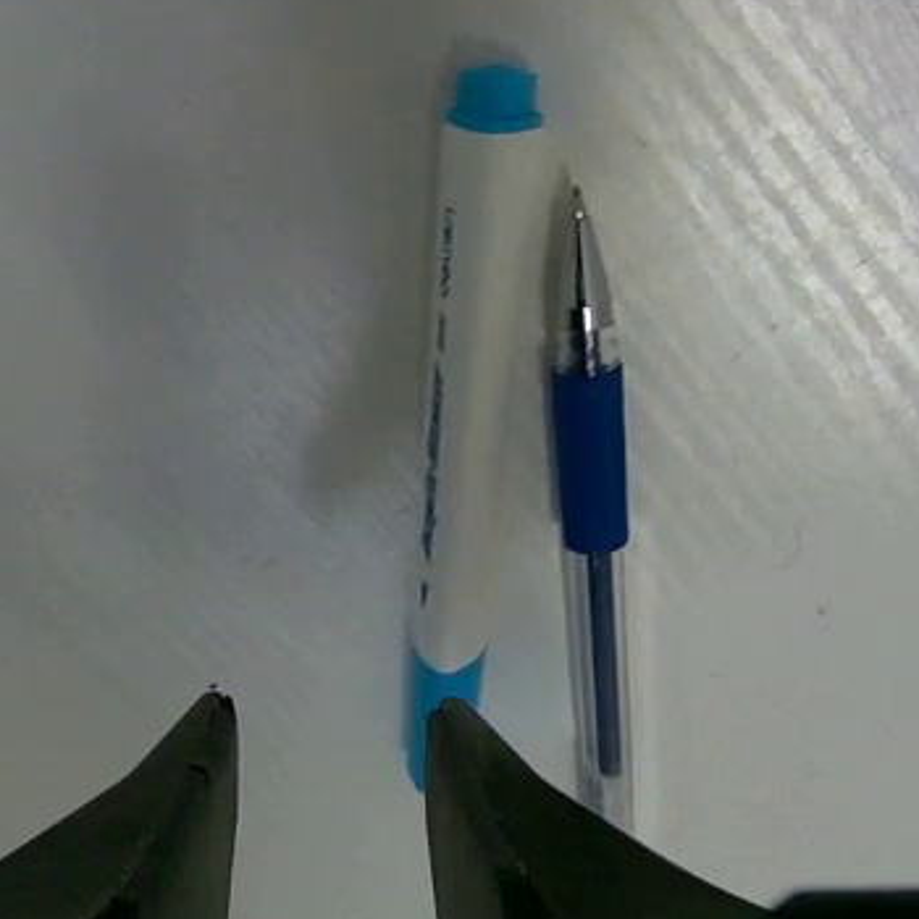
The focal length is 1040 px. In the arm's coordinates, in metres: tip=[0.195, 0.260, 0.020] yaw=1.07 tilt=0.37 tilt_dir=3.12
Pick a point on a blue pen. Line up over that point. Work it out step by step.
Blue pen: pixel (589, 355)
Where the gripper would land: (370, 580)
Gap right in the picture ~ 0.033 m
Gap up in the picture ~ 0.044 m
Picture right, in the arm's axes = (cos(yaw), sin(yaw)) = (cos(1.07), sin(1.07)) = (0.480, 0.877)
Picture up, in the arm's axes = (-sin(yaw), cos(yaw)) = (-0.877, 0.480)
Move = gap right * picture right + gap up * picture up = 0.033 * (0.480, 0.877) + 0.044 * (-0.877, 0.480) = (-0.023, 0.050) m
New position = tip + move = (0.195, 0.260) + (-0.023, 0.050) = (0.172, 0.310) m
Distance to move = sqrt((-0.023)**2 + 0.050**2) = 0.055 m
Lined up already (within 0.02 m)? 0.055 >= 0.02, so no
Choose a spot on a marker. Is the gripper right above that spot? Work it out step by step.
Marker: pixel (492, 190)
Where the gripper would land: (370, 580)
Gap right in the picture ~ 0.018 m
Gap up in the picture ~ 0.068 m
Picture right, in the arm's axes = (cos(yaw), sin(yaw)) = (cos(1.07), sin(1.07)) = (0.480, 0.877)
Picture up, in the arm's axes = (-sin(yaw), cos(yaw)) = (-0.877, 0.480)
Move = gap right * picture right + gap up * picture up = 0.018 * (0.480, 0.877) + 0.068 * (-0.877, 0.480) = (-0.051, 0.048) m
New position = tip + move = (0.195, 0.260) + (-0.051, 0.048) = (0.144, 0.308) m
Distance to move = sqrt((-0.051)**2 + 0.048**2) = 0.070 m
Lined up (within 0.02 m)? 0.070 >= 0.02, so no
